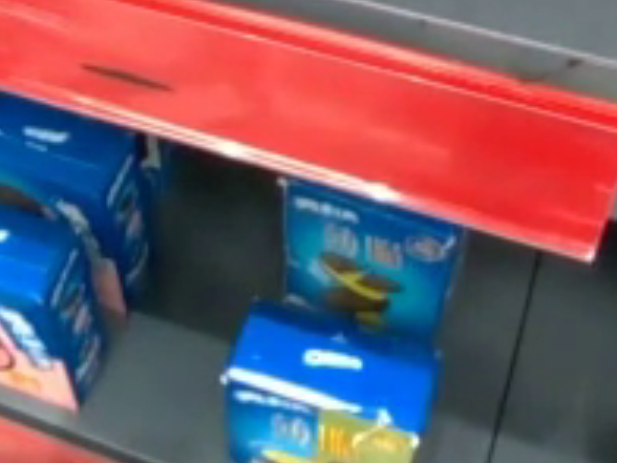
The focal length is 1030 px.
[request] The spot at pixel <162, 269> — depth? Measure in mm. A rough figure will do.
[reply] I'd say 687 mm.
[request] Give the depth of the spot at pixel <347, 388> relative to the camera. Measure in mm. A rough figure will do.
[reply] Depth: 506 mm.
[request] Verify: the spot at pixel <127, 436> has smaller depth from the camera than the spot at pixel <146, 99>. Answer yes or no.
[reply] no
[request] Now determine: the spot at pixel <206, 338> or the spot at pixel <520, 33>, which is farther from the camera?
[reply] I think the spot at pixel <206, 338>.
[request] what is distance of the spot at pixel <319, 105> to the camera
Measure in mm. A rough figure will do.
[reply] Close to 257 mm.
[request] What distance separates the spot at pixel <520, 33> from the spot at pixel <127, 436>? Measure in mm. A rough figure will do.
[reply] Approximately 443 mm.
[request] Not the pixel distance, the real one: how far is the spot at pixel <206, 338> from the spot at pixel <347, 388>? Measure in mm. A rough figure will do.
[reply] My estimate is 176 mm.
